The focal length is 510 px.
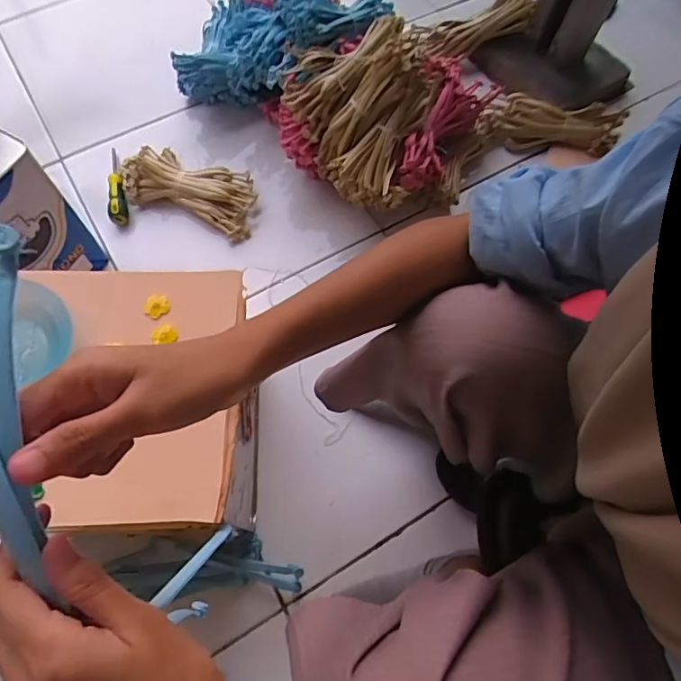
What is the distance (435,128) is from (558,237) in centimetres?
52.0

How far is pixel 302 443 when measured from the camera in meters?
0.677

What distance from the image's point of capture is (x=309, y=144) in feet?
2.443

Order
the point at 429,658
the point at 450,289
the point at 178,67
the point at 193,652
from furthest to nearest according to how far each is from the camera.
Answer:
the point at 178,67
the point at 450,289
the point at 429,658
the point at 193,652

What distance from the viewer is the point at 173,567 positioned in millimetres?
627

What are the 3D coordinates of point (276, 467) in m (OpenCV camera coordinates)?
(-0.085, 0.167, 0.665)

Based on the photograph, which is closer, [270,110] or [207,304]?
[207,304]

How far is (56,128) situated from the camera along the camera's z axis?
148.6cm

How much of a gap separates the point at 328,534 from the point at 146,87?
4.326 feet

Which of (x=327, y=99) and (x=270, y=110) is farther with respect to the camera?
(x=270, y=110)

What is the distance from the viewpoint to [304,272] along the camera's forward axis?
2.539 ft

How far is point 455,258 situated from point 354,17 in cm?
60.8

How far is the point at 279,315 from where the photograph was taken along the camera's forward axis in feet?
0.900

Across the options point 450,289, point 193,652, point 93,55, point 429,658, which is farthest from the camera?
point 93,55

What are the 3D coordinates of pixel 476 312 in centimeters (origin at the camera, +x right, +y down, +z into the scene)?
(8.7, -1.8, 32.2)

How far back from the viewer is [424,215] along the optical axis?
0.821 metres

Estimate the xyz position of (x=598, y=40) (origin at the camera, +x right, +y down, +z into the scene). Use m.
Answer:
(0.437, -0.509, 0.858)

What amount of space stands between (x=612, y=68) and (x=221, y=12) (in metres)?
0.686

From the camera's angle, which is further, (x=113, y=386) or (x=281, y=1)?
(x=281, y=1)

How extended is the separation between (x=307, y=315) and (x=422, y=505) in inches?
18.12

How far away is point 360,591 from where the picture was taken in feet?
1.961

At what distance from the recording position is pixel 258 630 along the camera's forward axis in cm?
60.2
